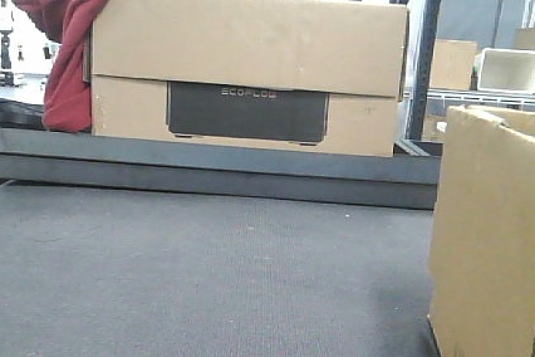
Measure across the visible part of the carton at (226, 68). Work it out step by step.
Physical size ~ 45.5 cm
Opposite edges: (92, 59), (400, 81)
Apparent size = sqrt((400 - 92)**2 + (81 - 59)**2) = 309 px
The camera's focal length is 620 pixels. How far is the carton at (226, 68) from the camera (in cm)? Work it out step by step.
Depth = focal length * physical size / apparent size = 620 * 45.5 / 309 = 91.3 cm
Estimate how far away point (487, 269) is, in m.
0.349
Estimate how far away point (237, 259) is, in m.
0.698
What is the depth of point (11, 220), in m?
0.781
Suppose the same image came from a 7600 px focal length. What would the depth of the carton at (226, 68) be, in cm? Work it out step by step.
Depth = focal length * physical size / apparent size = 7600 * 45.5 / 309 = 1119.1 cm
